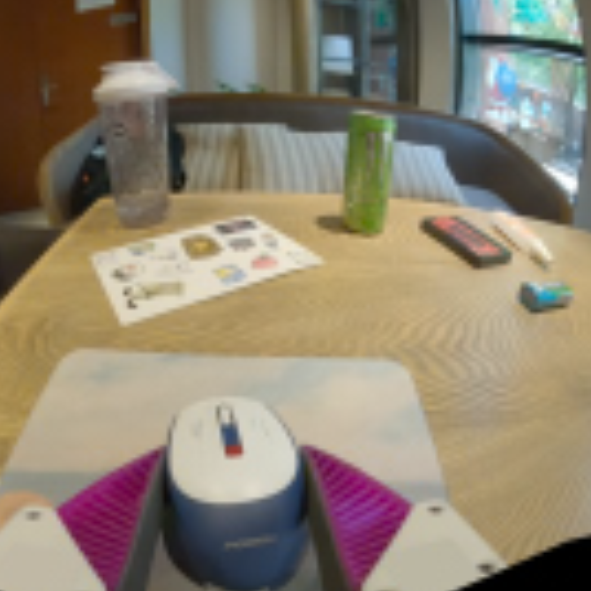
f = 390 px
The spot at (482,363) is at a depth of 0.288 metres.
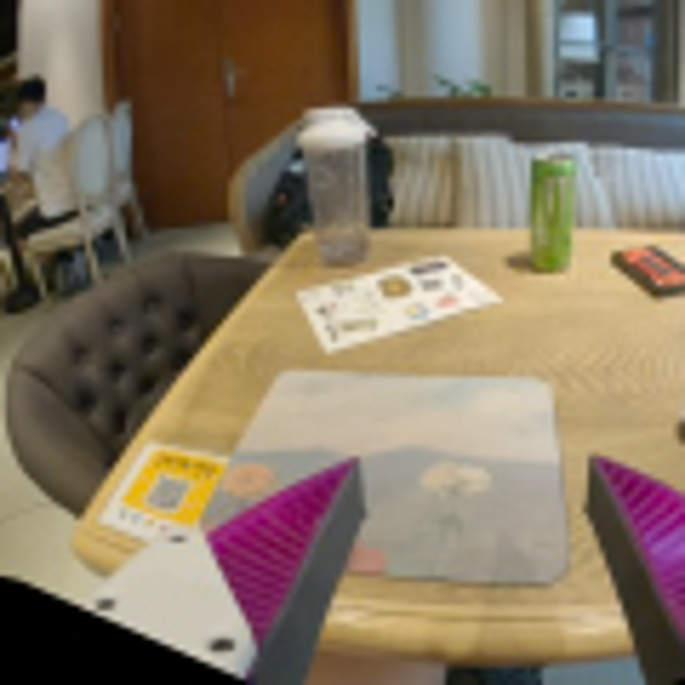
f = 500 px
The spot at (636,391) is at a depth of 0.391 metres.
